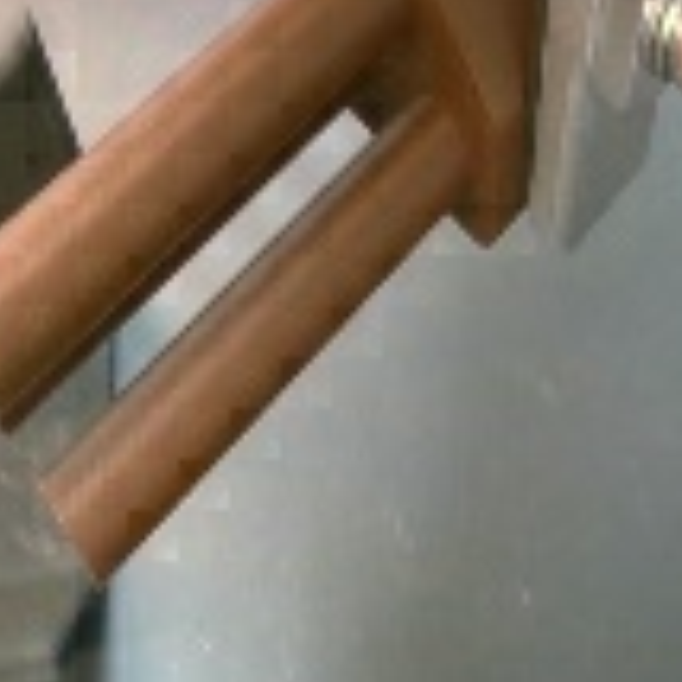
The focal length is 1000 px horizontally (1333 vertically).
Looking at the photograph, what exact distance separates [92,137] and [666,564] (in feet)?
0.643

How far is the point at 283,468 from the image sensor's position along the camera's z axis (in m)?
0.266

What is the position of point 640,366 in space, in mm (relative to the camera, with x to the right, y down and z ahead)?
(81, 5, 266)

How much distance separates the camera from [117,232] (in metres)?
0.104

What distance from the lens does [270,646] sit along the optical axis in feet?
0.813

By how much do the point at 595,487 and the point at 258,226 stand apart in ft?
0.372

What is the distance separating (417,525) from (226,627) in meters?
0.051

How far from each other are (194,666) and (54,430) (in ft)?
0.199

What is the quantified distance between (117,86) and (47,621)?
0.476ft

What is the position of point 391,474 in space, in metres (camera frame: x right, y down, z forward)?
(0.014, 0.026, 0.262)

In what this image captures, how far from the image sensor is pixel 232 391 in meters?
0.111

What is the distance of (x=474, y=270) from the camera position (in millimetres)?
283

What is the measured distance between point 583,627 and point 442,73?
152mm

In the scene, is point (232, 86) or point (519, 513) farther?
point (519, 513)

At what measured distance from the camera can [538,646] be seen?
0.789 ft

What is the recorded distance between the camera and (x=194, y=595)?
255 mm

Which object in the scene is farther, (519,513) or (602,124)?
(519,513)

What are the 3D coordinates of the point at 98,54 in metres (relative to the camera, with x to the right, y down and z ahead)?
(-0.079, -0.071, 0.330)

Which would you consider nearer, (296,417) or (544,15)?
(544,15)

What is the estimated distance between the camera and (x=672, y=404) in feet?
0.855

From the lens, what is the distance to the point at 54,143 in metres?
0.256
